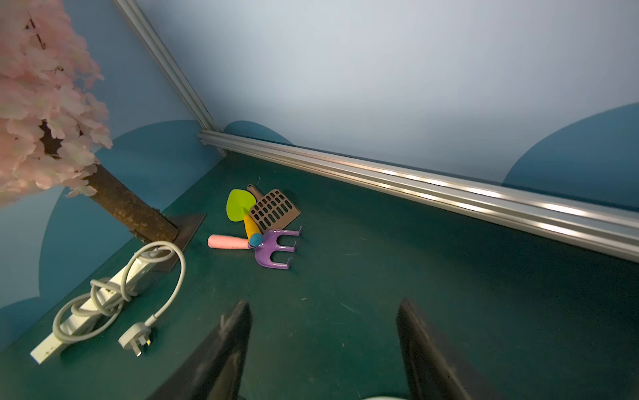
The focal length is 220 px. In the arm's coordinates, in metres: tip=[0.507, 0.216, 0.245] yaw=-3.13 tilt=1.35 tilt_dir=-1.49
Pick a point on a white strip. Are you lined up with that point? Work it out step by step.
White strip: pixel (560, 225)
Going straight down, the gripper lands: below the image
Error right in the image ≈ 0.212 m
Error up in the image ≈ 0.115 m
Image right, in the arm's axes = (cos(yaw), sin(yaw)) = (cos(-3.13), sin(-3.13)) = (-1.000, -0.012)
Image up, in the arm's axes = (-sin(yaw), cos(yaw)) = (0.012, -1.000)
Move = error right × image right + error up × image up = 0.212 × (-1.000, -0.012) + 0.115 × (0.012, -1.000) = (-0.211, -0.118) m
New position = tip + move = (0.507, 0.216) + (-0.211, -0.118) = (0.296, 0.098) m
Length of the move = √((-0.211)² + (-0.118)²) = 0.242 m
Lined up (within 0.02 m)? 0.242 ≥ 0.02, so no
